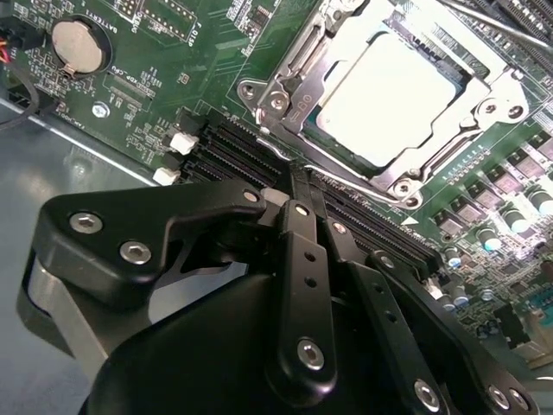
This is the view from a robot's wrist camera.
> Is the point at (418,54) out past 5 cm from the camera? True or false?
true
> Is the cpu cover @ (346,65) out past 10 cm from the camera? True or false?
true
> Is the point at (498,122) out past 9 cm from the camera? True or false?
true
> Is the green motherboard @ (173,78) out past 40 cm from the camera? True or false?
false
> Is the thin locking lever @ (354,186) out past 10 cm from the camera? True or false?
true
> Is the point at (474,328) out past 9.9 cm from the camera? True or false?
true
